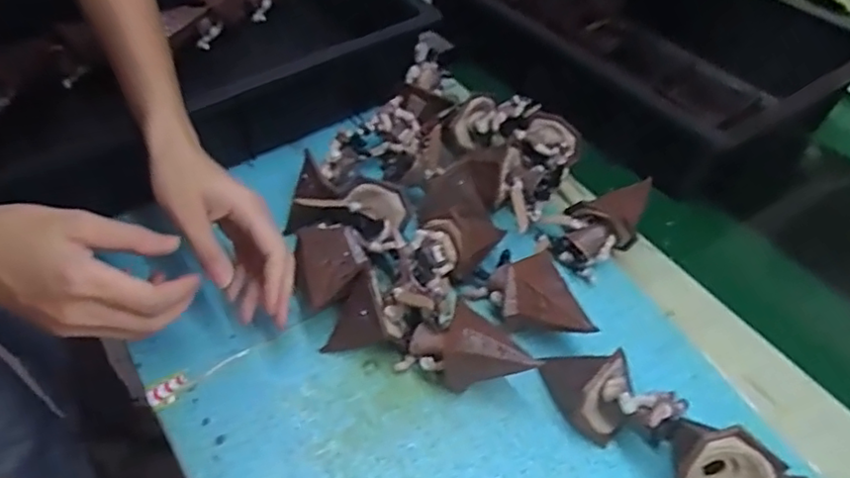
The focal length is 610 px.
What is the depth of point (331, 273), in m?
0.458
